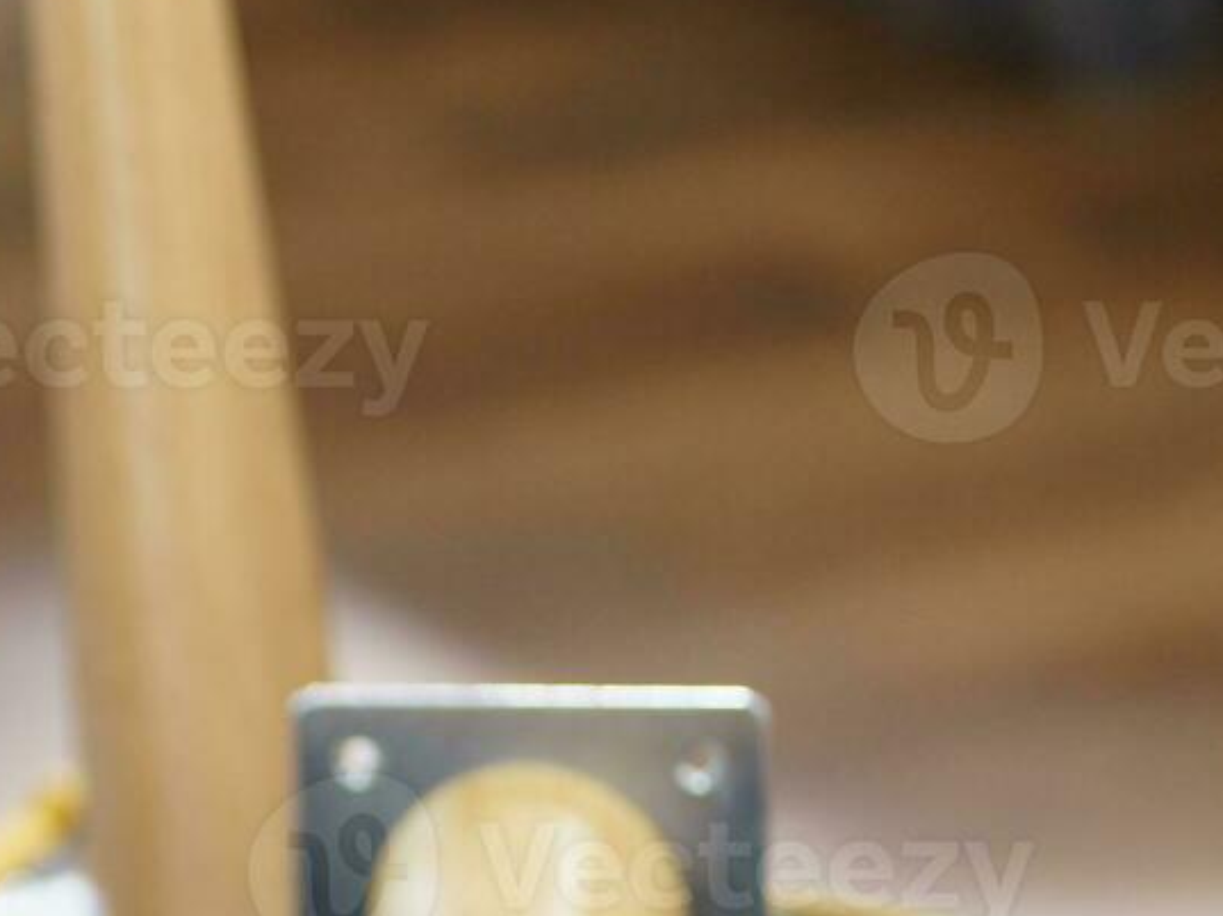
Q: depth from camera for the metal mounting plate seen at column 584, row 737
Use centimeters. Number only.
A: 94.4
